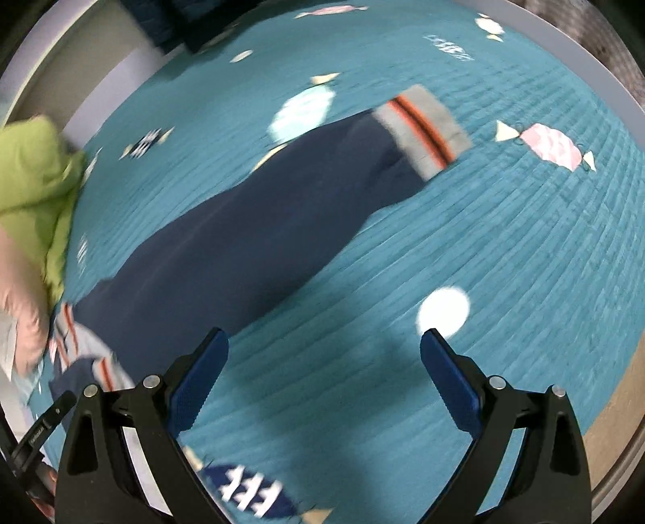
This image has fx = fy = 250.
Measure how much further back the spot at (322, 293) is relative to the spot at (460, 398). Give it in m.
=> 0.113
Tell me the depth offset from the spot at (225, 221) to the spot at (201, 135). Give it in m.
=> 0.072
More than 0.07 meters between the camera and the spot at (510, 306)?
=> Yes.
